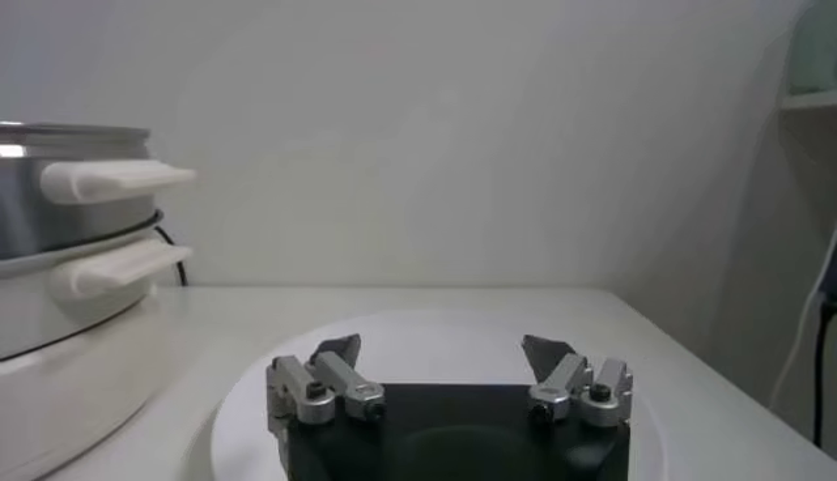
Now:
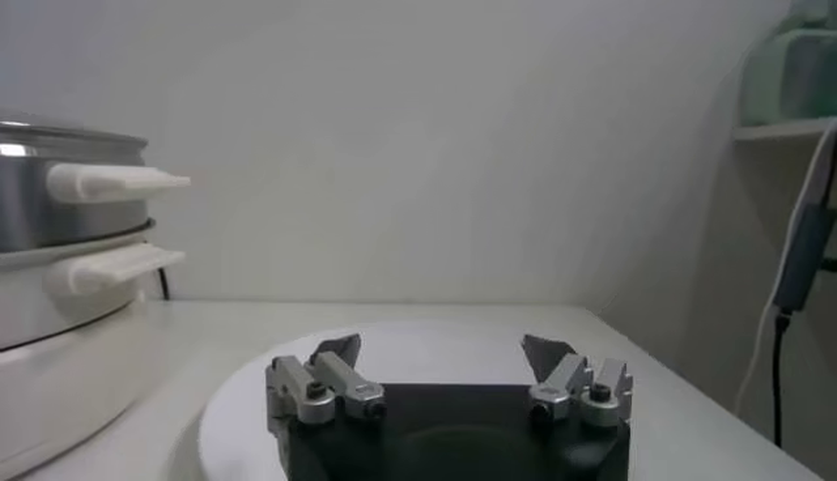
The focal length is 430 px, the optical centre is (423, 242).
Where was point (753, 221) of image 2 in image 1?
[796, 198]
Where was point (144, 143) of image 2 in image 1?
[146, 134]
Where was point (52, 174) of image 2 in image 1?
[45, 175]
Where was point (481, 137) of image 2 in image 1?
[501, 114]
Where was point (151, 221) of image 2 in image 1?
[159, 213]
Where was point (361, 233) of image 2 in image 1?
[377, 217]
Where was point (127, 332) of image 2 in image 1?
[139, 330]
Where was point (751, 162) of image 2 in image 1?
[797, 134]
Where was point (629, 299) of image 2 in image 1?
[657, 282]
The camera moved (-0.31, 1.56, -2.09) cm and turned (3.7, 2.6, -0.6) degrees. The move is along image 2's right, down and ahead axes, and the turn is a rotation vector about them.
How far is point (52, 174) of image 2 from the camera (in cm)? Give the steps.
Match in image 1: (45, 175)
Lens distortion: small
Corrected for the turn = (45, 175) rotated by (-3.7, -2.6, 0.6) degrees = (13, 197)
Disparity in x = 13 − 52 = -39 px
Pixels from centre = 13 − 423 = -410 px
Depth = (focal length × move right − pixels from centre × move ahead) ÷ disparity = (430 × (-0.31) − (-410) × (-2.09)) ÷ (-39) = (-133.3 − 856.9) ÷ (-39) = -990.2 ÷ (-39) = 25.4 cm
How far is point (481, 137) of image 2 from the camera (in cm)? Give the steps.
Match in image 1: (501, 114)
Lens distortion: small
Corrected for the turn = (501, 114) rotated by (-3.7, -2.6, 0.6) degrees = (481, 145)
Disparity in y = 145 − 137 = 8 px, too small to triangulate
Depth ≈ 62.5 cm
